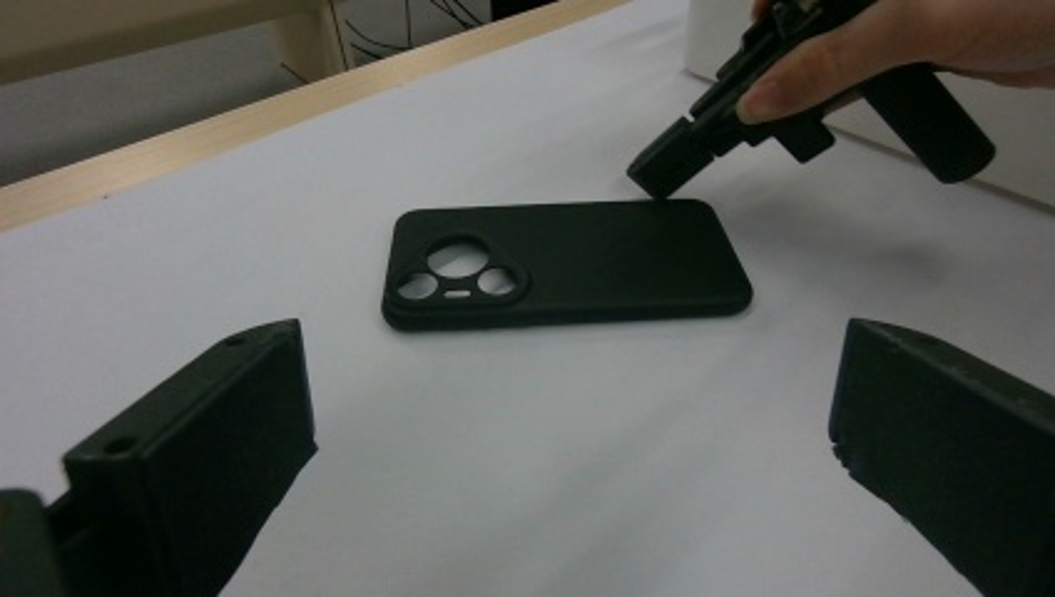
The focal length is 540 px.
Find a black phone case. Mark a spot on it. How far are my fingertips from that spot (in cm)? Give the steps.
Where the fingertips would meet: pixel (573, 334), depth ≈ 11.4 cm
Black phone case: pixel (613, 259), depth ≈ 25.7 cm
Ahead = object depth − fingertip depth = 25.7 − 11.4 = 14.3 cm
Right of the fingertips ≈ 3.1 cm
Down from the fingertips ≈ -2.6 cm
Straight-line distance = √(ahead² + right² + down²) = √(14.3² + 3.1² + (-2.6)²) = 14.9 cm
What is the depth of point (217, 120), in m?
0.403
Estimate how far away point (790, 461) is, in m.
0.193
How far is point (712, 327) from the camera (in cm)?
23.8
